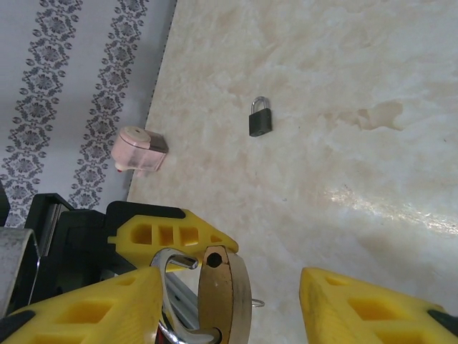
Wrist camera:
- Which way, and how far, should the hand shift sideways to be centered on the small black padlock seen at (260, 117)? Use inches. Answer in a sentence.
- With respect to the gripper tips, the lateral displacement of the small black padlock seen at (260, 117) is 1.6in right.
- What's the depth of the small black padlock seen at (260, 117) in this frame? Use inches. Answer in a sentence.
- The range from the camera to the small black padlock seen at (260, 117) is 14.1in.
